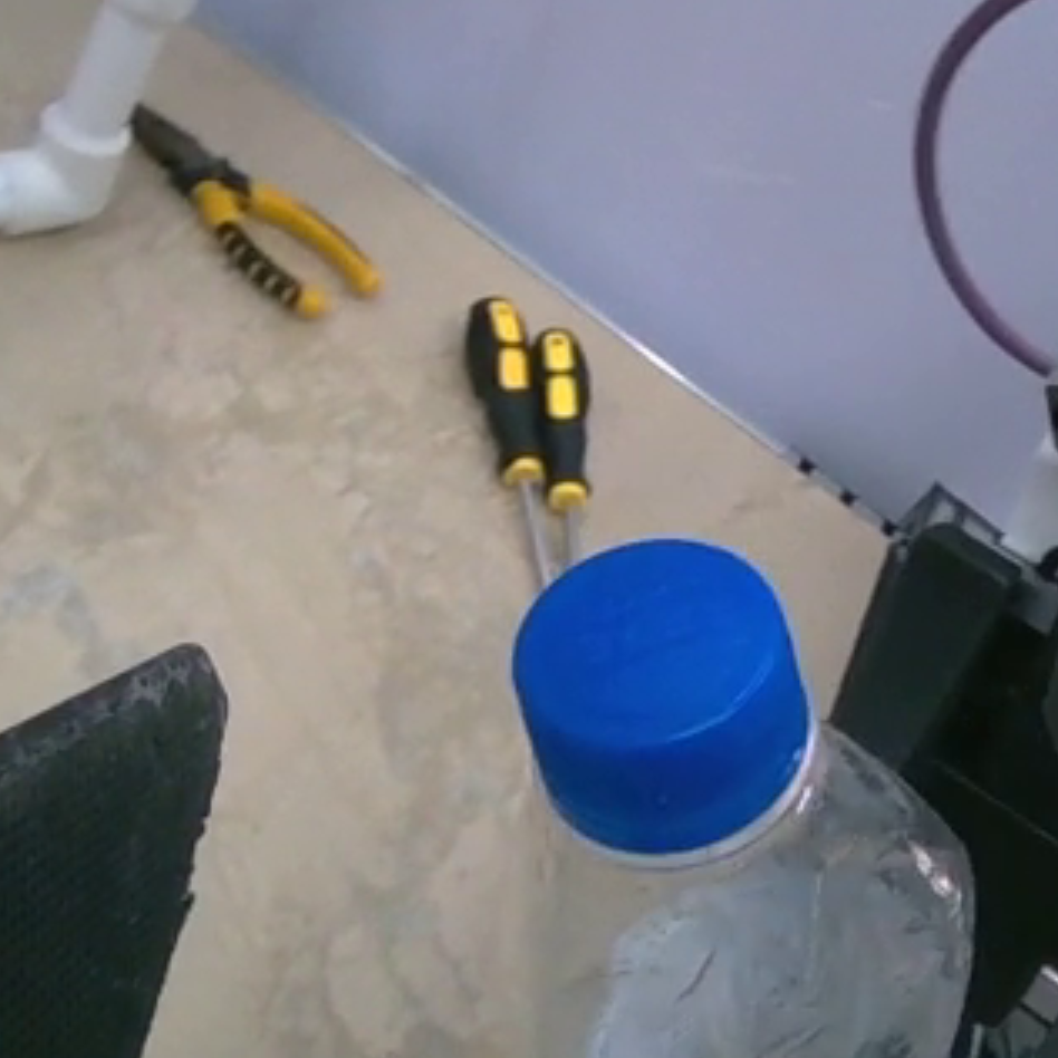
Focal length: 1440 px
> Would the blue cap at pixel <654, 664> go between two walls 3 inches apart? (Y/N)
Y.
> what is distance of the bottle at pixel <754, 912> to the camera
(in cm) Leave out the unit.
15.8
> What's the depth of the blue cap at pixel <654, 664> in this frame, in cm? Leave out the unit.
14.5
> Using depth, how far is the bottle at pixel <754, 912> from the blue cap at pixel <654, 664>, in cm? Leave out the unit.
3.4
